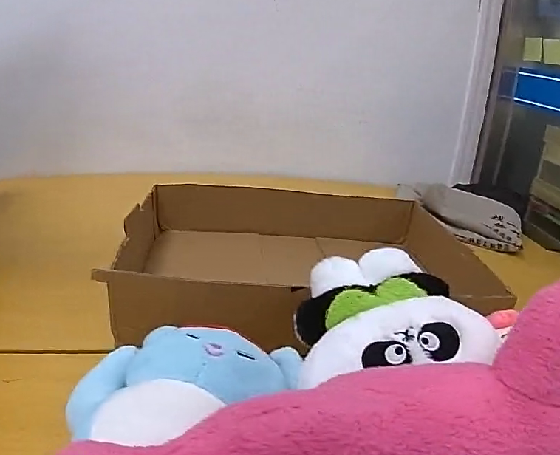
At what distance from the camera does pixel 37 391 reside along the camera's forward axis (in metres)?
0.343

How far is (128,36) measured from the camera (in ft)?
3.543

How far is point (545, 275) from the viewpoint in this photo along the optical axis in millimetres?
814

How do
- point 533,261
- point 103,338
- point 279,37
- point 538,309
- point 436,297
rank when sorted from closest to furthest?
1. point 538,309
2. point 436,297
3. point 103,338
4. point 533,261
5. point 279,37

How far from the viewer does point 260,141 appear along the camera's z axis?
4.075 feet

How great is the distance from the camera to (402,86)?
125.0cm

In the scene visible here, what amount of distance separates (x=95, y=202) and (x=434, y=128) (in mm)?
972

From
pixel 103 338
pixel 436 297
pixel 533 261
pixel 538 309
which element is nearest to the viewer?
pixel 538 309

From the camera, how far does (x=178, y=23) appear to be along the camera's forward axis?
109.2cm

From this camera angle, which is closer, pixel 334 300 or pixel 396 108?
pixel 334 300

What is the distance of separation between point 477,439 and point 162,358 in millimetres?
197

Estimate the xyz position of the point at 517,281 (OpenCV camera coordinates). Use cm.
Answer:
(43.7, 8.3, 75.4)

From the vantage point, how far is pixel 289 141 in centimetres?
125.5

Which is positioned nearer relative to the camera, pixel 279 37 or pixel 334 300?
pixel 334 300

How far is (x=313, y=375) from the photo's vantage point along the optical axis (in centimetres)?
30.2

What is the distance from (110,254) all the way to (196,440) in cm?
53.8

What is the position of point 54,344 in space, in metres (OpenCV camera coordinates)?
(-0.233, 0.109, 0.414)

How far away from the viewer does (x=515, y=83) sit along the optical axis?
49.10 inches

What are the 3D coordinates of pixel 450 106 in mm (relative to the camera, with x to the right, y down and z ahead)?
(508, -391, 1295)

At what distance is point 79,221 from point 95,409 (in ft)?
1.937

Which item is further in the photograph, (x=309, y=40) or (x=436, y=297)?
(x=309, y=40)

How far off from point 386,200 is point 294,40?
24.55 inches

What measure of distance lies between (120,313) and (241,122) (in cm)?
92.4
